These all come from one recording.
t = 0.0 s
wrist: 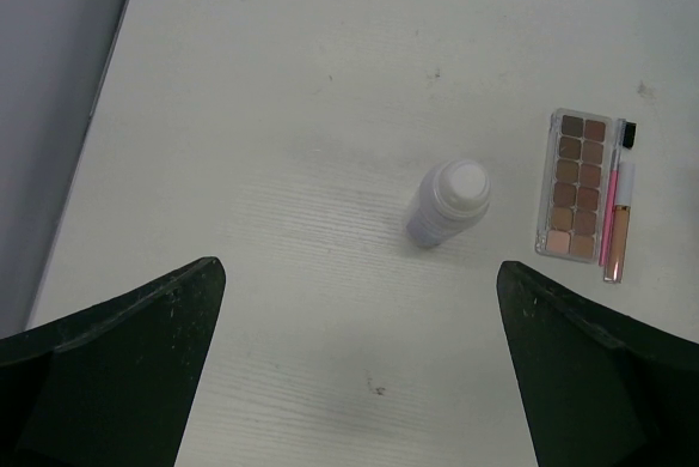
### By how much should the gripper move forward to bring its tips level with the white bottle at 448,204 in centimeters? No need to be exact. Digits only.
8

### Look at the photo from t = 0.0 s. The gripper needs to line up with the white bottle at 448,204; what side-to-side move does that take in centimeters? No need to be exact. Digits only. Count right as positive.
4

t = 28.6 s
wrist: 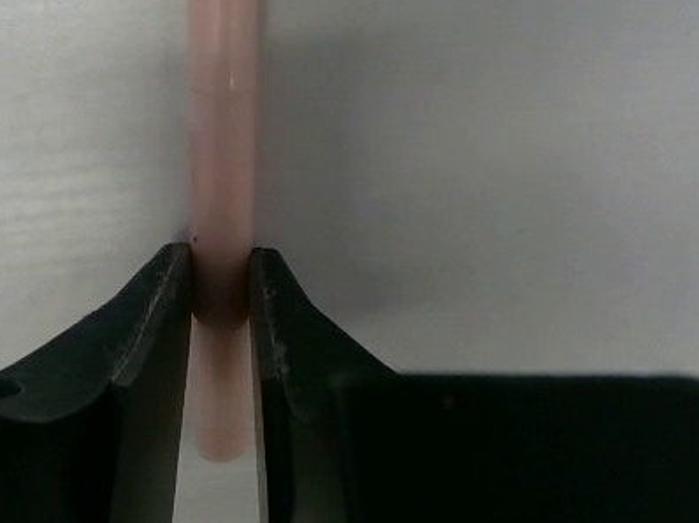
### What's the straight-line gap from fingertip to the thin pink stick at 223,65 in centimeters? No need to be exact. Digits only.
4

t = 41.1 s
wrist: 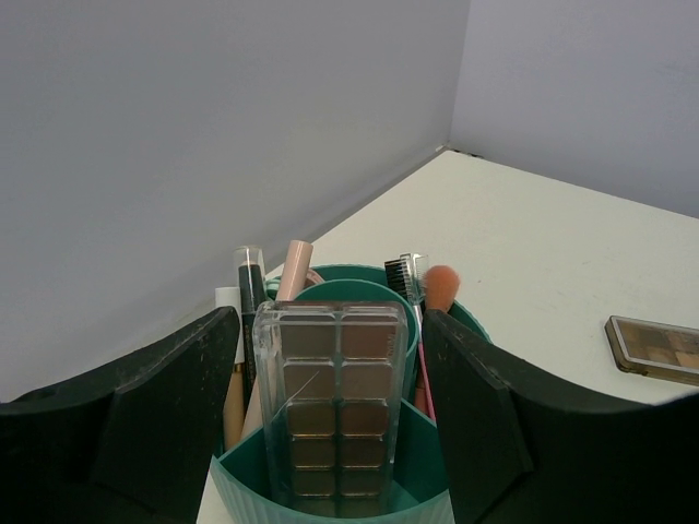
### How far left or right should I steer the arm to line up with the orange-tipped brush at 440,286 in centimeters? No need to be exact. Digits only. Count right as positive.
6

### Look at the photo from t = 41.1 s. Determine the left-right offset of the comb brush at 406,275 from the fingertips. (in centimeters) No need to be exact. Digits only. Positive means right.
4

